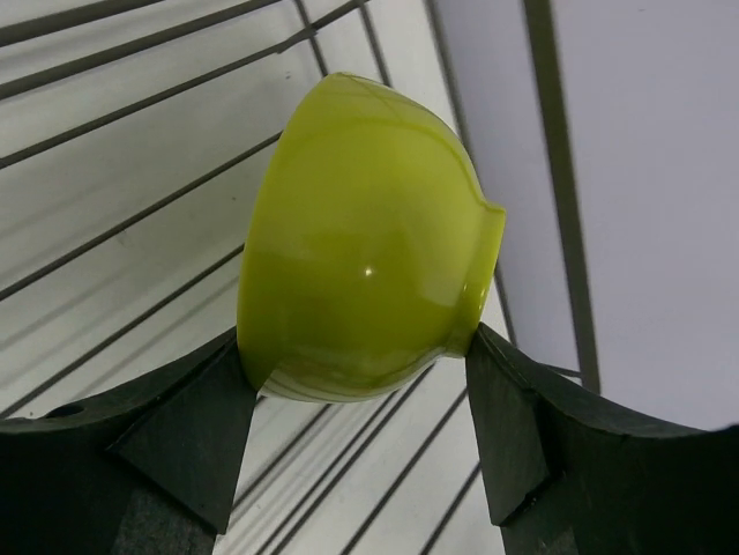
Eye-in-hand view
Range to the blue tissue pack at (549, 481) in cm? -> This photo doesn't show any blue tissue pack.
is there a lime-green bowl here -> Yep
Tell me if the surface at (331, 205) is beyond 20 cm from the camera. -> Nope
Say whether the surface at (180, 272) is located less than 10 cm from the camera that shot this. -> Nope
